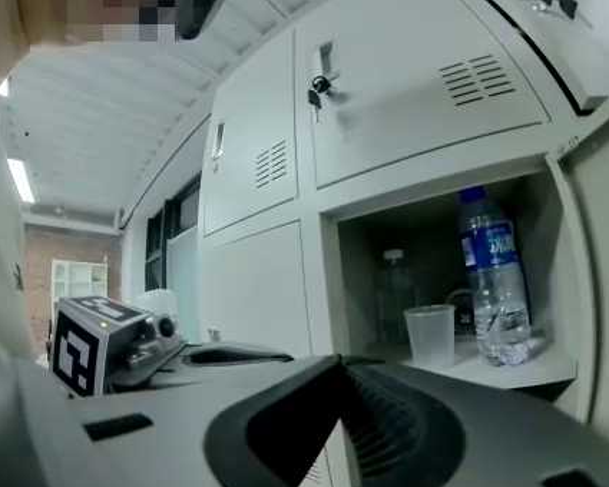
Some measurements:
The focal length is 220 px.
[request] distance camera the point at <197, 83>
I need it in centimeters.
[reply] I'd say 145.0cm.
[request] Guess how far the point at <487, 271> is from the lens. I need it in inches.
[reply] Roughly 7.5in from the viewpoint.
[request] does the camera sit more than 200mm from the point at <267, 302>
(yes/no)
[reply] Yes.
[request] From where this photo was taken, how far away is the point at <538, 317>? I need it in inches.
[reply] The point at <538, 317> sits about 8.1in away.
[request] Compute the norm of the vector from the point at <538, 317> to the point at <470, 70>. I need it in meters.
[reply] About 0.359m, straight-line.
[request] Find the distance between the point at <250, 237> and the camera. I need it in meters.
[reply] The depth is 0.332m.
